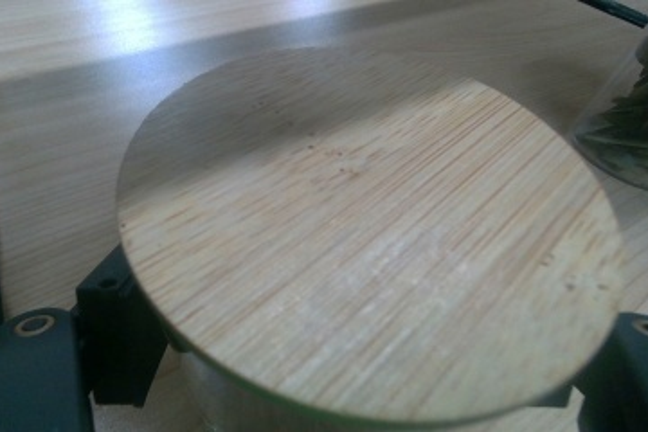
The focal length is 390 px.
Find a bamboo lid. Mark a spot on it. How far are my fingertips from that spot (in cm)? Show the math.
Where the fingertips would meet: pixel (313, 242), depth ~ 11.4 cm
Bamboo lid: pixel (368, 234), depth ~ 4.4 cm
Ahead = object depth - fingertip depth = 4.4 - 11.4 = -7.0 cm
Right of the fingertips ~ 0.0 cm
Down from the fingertips ~ -0.5 cm
Distance = sqrt(ahead**2 + right**2 + down**2) = sqrt((-7.0)**2 + 0.0**2 + (-0.5)**2) = 7.0 cm
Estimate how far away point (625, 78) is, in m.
0.174
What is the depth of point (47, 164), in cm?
16.9
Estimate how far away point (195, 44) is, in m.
0.242
